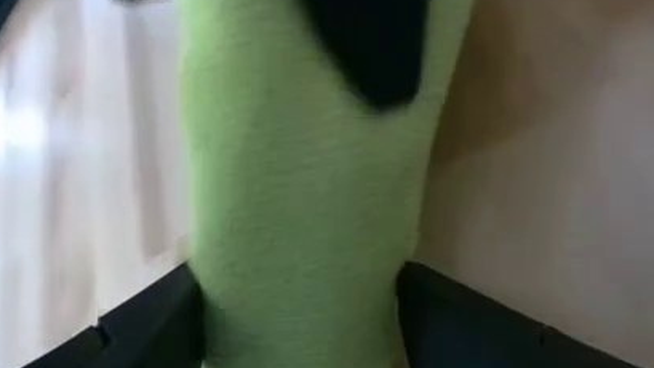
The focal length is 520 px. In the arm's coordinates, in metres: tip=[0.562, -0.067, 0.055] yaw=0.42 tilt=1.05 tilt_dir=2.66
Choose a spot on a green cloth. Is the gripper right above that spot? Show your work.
Green cloth: at (306, 162)
Where the gripper would land: (303, 282)
Offset right in the picture ≈ 0.020 m
Offset up in the picture ≈ 0.014 m
Picture right, in the arm's axes = (cos(yaw), sin(yaw)) = (cos(0.42), sin(0.42)) = (0.913, 0.408)
Picture up, in the arm's axes = (-sin(yaw), cos(yaw)) = (-0.408, 0.913)
Move = offset right × picture right + offset up × picture up = 0.020 × (0.913, 0.408) + 0.014 × (-0.408, 0.913) = (0.013, 0.021) m
Target = tip + move = (0.562, -0.067) + (0.013, 0.021) = (0.575, -0.046) m
Length of the move = √(0.013² + 0.021²) = 0.025 m
Lined up (within 0.02 m)? 0.025 ≥ 0.02, so no
